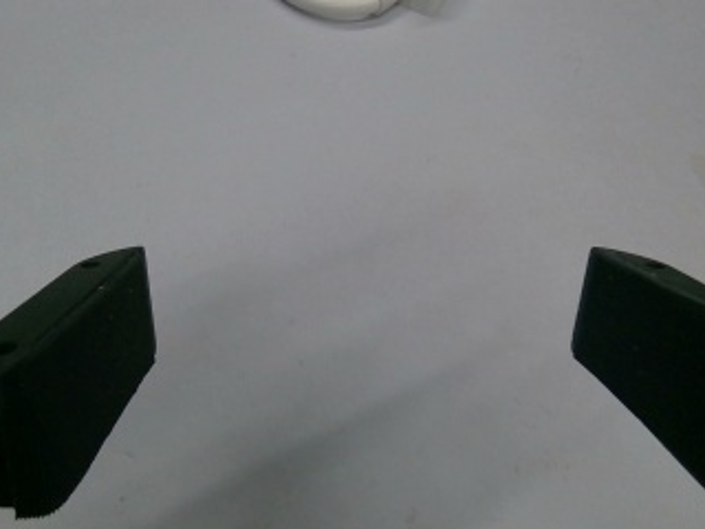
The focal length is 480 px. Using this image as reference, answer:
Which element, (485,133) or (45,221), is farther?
(485,133)

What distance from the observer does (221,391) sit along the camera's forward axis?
5.38 inches

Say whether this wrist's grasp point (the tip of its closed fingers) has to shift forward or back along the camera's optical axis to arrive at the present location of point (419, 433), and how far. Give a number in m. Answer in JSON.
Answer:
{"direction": "forward", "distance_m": 0.026}

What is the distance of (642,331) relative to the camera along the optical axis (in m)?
0.086

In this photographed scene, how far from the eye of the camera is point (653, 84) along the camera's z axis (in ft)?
0.785

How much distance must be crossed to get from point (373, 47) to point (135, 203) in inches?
5.08

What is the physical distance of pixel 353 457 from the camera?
0.134 m

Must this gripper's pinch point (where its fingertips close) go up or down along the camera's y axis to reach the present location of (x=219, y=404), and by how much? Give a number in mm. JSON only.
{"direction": "down", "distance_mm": 32}

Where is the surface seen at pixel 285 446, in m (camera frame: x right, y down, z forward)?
(-0.019, 0.051, 0.132)

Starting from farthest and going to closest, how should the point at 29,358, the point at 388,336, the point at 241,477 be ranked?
the point at 388,336
the point at 241,477
the point at 29,358

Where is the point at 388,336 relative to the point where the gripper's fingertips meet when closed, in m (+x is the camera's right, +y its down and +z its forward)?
(0.007, 0.015, 0.039)

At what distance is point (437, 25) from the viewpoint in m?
0.235

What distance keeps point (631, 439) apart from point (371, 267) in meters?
0.096

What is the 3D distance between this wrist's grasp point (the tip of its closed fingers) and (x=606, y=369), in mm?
50

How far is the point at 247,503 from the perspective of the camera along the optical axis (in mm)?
124

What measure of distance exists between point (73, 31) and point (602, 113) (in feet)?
0.771

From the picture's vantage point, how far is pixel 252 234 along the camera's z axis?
0.163 m

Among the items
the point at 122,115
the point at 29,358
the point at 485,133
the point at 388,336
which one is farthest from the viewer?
the point at 485,133

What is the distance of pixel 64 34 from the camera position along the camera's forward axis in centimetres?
19.4

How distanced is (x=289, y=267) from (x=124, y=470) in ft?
0.247

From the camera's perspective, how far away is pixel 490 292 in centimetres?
16.6

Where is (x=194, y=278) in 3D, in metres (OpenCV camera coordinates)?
(-0.051, 0.005, 0.152)

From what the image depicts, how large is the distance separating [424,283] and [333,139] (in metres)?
0.068

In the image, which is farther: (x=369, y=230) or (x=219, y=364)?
(x=369, y=230)

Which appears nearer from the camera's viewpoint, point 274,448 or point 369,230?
point 274,448

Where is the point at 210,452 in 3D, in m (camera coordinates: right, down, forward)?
(-0.039, 0.051, 0.128)

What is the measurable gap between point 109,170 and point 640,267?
0.162 meters
